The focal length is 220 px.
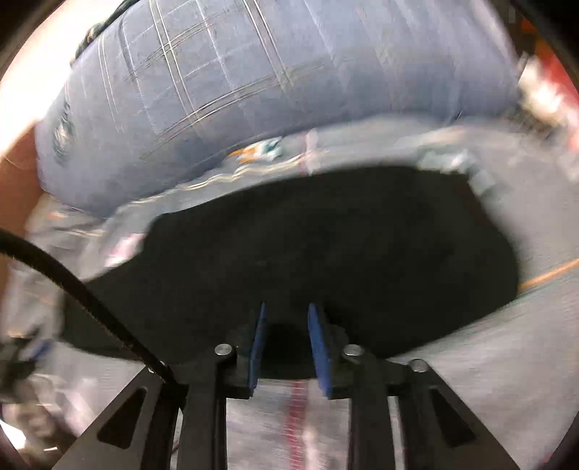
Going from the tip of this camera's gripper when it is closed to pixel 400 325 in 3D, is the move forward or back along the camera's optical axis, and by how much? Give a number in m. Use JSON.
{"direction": "back", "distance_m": 0.026}

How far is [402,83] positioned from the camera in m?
0.218

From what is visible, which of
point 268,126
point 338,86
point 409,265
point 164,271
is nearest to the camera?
point 409,265

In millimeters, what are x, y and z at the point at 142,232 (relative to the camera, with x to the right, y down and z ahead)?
(-218, -26, 287)

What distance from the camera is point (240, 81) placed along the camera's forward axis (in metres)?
0.249

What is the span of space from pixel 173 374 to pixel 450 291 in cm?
14.0

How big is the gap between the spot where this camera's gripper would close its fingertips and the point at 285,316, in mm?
4

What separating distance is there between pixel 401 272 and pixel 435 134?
0.203 m

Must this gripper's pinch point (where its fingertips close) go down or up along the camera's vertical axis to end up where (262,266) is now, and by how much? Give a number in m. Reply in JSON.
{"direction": "up", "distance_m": 0.024}

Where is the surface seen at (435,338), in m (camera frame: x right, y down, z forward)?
(0.082, 0.049, 0.095)

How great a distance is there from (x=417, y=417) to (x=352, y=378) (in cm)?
2.7

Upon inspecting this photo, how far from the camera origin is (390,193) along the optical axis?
0.505 feet

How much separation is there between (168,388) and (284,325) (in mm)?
81

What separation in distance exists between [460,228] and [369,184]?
0.080 m

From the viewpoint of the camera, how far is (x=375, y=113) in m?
0.261

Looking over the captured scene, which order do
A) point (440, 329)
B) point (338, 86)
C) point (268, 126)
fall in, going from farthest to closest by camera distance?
point (268, 126), point (338, 86), point (440, 329)

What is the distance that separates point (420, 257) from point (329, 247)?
0.194 feet

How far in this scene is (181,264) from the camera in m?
0.180

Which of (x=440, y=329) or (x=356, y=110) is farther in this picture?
(x=356, y=110)

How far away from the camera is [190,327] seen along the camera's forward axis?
14.6 cm

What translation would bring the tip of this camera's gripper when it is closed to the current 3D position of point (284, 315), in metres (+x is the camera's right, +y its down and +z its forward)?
(-0.002, 0.004, 0.001)

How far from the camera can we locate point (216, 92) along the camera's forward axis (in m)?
0.260

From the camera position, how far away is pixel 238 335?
8.5 cm

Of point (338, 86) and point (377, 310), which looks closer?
point (377, 310)

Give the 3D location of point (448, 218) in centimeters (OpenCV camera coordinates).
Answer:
(11.4, -2.1, 12.5)

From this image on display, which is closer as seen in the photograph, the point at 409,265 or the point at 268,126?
the point at 409,265

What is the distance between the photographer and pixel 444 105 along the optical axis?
225 millimetres
